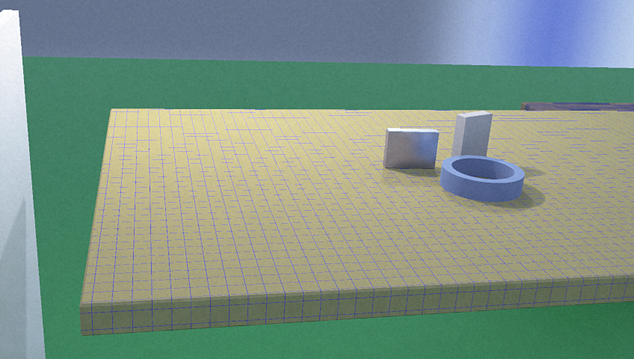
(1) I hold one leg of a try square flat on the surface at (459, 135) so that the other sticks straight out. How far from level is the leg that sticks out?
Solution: 1°.
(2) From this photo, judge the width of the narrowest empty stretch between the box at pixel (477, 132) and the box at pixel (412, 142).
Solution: 28 millimeters.
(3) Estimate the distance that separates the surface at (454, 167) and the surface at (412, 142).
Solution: 63 millimeters.
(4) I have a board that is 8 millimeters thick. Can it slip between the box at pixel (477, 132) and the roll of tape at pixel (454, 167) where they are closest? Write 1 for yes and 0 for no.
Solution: 1
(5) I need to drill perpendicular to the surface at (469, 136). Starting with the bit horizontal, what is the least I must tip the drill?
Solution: 0°.
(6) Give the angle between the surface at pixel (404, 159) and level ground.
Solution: 90°.
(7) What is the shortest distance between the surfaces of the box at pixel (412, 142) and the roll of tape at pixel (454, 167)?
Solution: 24 millimeters.
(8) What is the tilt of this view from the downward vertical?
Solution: 70°.
